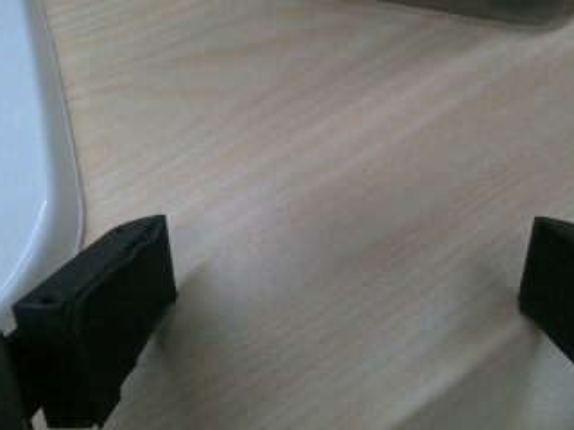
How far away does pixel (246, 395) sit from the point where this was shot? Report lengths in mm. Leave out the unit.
94

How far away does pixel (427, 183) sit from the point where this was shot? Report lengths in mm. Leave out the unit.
115

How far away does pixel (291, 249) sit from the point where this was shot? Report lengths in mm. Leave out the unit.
109

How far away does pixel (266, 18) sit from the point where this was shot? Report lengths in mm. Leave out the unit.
151

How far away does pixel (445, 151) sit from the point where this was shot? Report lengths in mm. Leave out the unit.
120

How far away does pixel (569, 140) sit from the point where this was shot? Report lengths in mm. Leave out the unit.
118

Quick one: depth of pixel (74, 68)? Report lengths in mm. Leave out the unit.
146

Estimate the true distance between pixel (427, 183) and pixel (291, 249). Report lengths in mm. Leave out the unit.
46

